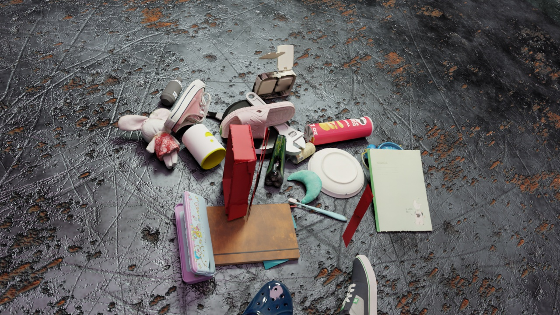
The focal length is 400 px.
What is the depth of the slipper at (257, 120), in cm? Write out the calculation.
Edge pixels: (219, 127), (293, 116)
Real size parallel to the image plane ≈ 21.7 cm
Apparent size = √((293 − 219)² + (127 − 116)²) = 75 px
Depth = focal length × real size ÷ apparent size = 400 × 21.7 ÷ 75 = 115.7 cm
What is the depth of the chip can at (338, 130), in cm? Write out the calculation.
Edge pixels: (304, 136), (373, 126)
Real size parallel to the image plane ≈ 22.5 cm
Apparent size = √((373 − 304)² + (136 − 126)²) = 70 px
Depth = focal length × real size ÷ apparent size = 400 × 22.5 ÷ 70 = 128.6 cm
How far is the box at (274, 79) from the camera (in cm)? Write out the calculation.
Edge pixels: (279, 45), (279, 97)
Real size parallel to the image plane ≈ 16.9 cm
Apparent size = 97 − 45 = 52 px
Depth = focal length × real size ÷ apparent size = 400 × 16.9 ÷ 52 = 130.0 cm
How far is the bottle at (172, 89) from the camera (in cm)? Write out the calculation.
Edge pixels: (180, 77), (163, 105)
Real size parallel to the image plane ≈ 10.1 cm
Apparent size = √((180 − 163)² + (105 − 77)²) = 33 px
Depth = focal length × real size ÷ apparent size = 400 × 10.1 ÷ 33 = 122.4 cm
